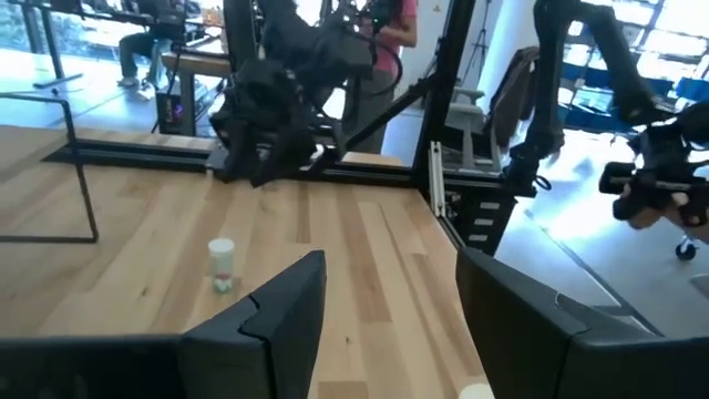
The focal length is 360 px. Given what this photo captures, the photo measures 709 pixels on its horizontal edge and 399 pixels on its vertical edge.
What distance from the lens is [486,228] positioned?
83.7 centimetres

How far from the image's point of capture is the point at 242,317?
6.4 cm

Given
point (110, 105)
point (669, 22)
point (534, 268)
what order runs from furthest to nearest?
point (669, 22), point (110, 105), point (534, 268)

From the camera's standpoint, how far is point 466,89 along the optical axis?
2437 millimetres

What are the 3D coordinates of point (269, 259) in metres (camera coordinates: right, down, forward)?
(-0.119, 0.076, 0.482)

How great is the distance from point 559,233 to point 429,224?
2.48 metres

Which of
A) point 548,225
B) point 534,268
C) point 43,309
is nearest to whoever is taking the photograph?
point 43,309

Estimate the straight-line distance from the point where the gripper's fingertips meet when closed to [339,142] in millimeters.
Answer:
314

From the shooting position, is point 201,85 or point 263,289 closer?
point 263,289

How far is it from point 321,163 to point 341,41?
332 millimetres

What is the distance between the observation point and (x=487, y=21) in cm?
363.4

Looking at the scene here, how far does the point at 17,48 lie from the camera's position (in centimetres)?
357.2

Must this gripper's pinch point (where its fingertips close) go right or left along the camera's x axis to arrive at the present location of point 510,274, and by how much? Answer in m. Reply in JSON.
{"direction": "right", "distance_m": 0.026}

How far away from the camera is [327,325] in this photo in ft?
1.31

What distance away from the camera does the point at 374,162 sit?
0.84 m

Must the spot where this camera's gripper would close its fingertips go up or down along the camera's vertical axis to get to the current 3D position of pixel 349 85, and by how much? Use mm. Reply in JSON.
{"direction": "up", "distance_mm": 173}

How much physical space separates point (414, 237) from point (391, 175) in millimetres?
211

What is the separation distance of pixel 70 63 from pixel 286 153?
4446 millimetres

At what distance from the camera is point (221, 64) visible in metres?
1.77

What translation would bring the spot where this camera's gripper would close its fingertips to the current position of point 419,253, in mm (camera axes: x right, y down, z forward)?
(84, 59, 446)

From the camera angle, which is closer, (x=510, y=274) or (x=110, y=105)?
(x=510, y=274)

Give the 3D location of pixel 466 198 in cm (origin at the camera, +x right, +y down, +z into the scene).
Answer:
(24.2, -0.9, 79.9)

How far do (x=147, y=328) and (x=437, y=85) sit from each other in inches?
23.24

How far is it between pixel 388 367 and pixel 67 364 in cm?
36.2

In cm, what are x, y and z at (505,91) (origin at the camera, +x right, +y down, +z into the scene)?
(90.8, -68.7, 220.0)

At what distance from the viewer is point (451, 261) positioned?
1.808ft
